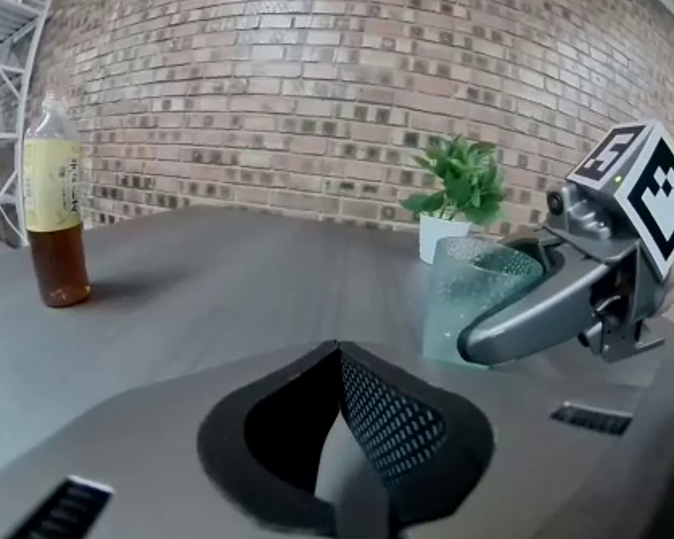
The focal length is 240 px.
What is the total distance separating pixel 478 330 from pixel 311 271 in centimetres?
29.8

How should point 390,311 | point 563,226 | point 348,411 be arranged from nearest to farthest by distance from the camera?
1. point 348,411
2. point 563,226
3. point 390,311

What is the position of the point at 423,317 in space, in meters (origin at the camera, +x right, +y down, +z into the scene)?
(0.108, 0.063, 0.300)

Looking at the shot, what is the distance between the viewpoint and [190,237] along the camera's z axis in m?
0.45

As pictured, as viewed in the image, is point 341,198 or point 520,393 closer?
point 520,393

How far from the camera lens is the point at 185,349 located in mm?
196

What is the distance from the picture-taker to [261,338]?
0.23 metres

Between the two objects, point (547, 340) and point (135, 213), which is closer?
point (547, 340)

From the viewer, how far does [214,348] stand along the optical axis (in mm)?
206

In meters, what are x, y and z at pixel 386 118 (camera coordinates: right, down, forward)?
(0.151, -0.447, 0.625)

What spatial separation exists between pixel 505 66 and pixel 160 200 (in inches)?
52.05

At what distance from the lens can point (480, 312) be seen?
5.27 inches

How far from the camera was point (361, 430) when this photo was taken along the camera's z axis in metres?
0.09

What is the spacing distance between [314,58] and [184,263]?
0.69 metres

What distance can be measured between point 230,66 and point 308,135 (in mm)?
370

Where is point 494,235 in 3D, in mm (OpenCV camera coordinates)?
(536, -97, 736)

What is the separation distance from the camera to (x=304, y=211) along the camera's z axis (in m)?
0.75

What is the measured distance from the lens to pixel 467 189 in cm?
39.9

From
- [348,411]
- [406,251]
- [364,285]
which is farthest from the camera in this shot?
[406,251]

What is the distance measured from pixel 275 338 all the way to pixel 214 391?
7.9cm

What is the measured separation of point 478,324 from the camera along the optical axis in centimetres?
12.2

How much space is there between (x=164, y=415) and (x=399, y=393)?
0.523 feet

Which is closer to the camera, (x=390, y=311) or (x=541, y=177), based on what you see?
(x=390, y=311)
